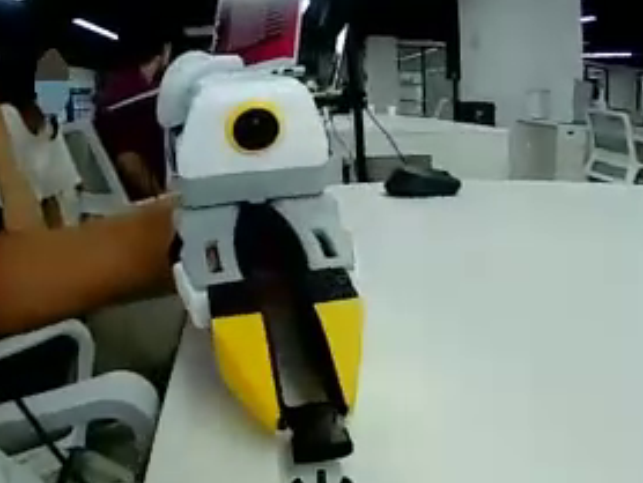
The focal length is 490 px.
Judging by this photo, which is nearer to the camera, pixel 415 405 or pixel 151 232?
pixel 415 405

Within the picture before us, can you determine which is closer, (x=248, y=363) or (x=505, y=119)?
(x=248, y=363)

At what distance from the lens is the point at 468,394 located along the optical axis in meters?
0.20

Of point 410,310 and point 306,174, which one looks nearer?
point 306,174

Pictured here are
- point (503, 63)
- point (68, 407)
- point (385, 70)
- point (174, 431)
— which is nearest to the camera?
point (174, 431)

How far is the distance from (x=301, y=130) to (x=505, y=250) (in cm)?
22.8

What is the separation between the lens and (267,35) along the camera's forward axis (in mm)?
860

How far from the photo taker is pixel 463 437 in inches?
6.67

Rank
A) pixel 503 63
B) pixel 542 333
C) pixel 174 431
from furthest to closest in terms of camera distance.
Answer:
pixel 503 63
pixel 542 333
pixel 174 431

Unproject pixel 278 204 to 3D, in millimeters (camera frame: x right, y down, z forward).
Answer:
(-23, -20, 262)

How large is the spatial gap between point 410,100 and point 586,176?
319.4cm

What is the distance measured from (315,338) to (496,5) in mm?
4934

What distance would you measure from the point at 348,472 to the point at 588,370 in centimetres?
13.5

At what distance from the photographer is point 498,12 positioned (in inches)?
164.57

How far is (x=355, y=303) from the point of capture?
0.20 metres

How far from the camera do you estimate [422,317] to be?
0.896 ft

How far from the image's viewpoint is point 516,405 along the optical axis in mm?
186

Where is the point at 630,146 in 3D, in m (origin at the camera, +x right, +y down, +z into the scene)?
(1.999, -0.698, 2.720)

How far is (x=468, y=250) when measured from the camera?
15.62 inches

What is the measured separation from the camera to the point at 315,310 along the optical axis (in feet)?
0.66

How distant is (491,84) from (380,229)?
15.123 ft

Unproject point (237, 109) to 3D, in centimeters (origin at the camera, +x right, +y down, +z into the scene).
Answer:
(-4.1, -6.6, 23.4)

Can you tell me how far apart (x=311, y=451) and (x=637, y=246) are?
41.3 centimetres
